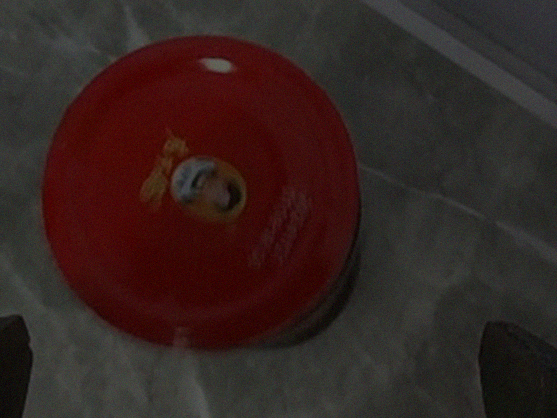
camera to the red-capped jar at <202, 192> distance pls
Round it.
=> Looking through the camera, the red-capped jar at <202, 192> is about 0.16 metres away.
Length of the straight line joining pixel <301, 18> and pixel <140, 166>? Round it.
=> Between pixel <301, 18> and pixel <140, 166>, the distance is 0.16 metres.
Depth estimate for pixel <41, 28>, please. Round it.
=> The z-distance from the camera to pixel <41, 28> is 0.32 metres.
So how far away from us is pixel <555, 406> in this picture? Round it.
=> The range from the camera to pixel <555, 406> is 0.11 metres.
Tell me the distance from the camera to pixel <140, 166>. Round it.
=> The camera is separated from pixel <140, 166> by 0.16 metres.
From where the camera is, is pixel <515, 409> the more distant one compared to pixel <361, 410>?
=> no
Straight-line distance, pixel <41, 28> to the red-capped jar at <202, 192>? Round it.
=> The distance from pixel <41, 28> to the red-capped jar at <202, 192> is 0.19 metres.
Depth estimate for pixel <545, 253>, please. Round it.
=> Pixel <545, 253> is at a depth of 0.28 metres.
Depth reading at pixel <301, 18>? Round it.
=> The scene depth at pixel <301, 18> is 0.31 metres.
